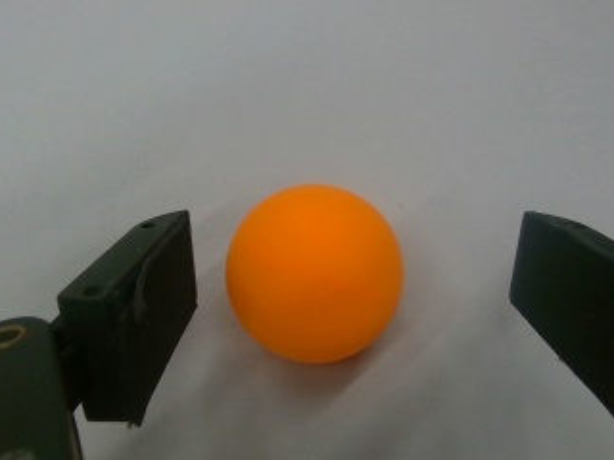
To grasp the orange ball at (315, 263), the gripper must open about 0.038 m.
The orange ball at (315, 263) lies at roughly 0.083 m from the camera.
